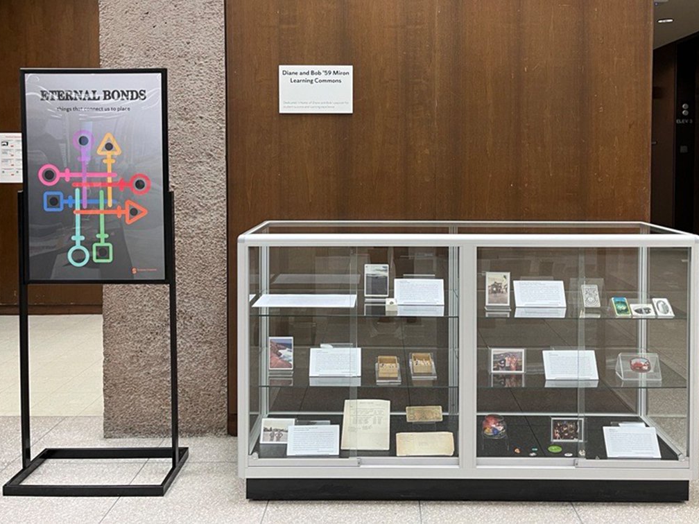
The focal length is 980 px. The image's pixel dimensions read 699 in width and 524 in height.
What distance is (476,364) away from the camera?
3.71m

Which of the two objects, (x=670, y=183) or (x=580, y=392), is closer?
(x=580, y=392)

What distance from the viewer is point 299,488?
3736 mm

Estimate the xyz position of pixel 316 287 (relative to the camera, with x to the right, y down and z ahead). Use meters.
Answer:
(-0.13, 0.10, 3.82)

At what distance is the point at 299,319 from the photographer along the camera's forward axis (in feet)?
12.4

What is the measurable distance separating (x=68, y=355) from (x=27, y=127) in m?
3.14

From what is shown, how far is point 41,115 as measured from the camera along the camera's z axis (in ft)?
12.9

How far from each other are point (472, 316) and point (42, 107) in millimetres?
1895

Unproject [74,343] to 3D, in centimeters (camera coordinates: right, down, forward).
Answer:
(-202, 60, 722)

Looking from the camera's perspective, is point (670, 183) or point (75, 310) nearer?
point (75, 310)

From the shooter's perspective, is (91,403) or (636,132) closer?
(636,132)

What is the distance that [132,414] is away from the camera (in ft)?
15.1

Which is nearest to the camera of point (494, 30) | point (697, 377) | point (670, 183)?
point (697, 377)

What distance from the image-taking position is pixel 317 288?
3.82 meters

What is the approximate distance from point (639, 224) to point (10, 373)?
3.96 meters

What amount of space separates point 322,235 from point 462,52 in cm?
130

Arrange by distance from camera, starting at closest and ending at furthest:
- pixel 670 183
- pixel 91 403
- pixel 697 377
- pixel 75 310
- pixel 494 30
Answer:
1. pixel 697 377
2. pixel 494 30
3. pixel 91 403
4. pixel 75 310
5. pixel 670 183

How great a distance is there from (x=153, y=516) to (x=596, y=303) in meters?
1.86

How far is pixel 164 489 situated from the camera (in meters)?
3.81

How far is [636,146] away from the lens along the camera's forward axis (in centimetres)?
445

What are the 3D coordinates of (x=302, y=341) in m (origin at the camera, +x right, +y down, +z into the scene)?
(-0.18, 0.31, 3.82)

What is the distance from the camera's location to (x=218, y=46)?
14.6ft

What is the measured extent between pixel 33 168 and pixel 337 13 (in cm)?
151
